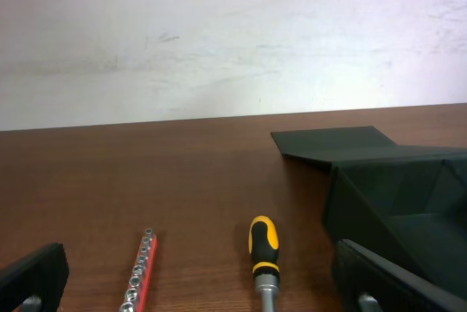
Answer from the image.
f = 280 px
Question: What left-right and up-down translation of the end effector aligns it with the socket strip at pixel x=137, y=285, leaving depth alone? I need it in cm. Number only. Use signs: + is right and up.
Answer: -5.7, -14.3

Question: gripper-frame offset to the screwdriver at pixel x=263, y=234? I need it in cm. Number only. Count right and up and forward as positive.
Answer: 6.4, -12.6, 15.3

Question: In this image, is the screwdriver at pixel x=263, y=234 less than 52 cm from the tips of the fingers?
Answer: yes

